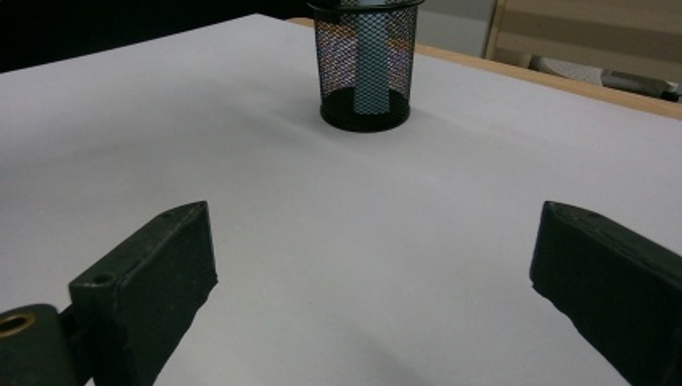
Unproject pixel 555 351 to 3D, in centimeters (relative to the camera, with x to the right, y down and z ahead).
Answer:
(9.3, 6.9, 15.0)

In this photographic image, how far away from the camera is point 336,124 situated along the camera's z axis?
0.991ft

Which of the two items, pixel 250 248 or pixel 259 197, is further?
pixel 259 197

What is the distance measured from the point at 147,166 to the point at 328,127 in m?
0.147

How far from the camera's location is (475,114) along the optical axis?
31.7 cm

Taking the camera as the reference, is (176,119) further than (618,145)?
Yes

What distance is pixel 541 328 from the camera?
159mm

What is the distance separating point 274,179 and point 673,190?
0.879 feet

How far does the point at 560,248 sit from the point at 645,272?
0.060 ft

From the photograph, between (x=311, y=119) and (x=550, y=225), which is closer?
(x=550, y=225)

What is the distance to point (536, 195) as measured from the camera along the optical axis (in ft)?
0.754

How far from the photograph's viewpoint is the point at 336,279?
0.183m

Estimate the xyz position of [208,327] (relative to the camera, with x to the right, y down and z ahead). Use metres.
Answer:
(-0.062, 0.063, 0.163)

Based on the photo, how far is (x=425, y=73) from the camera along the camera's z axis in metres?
0.396

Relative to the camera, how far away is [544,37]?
4.081 feet

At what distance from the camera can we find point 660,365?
62mm
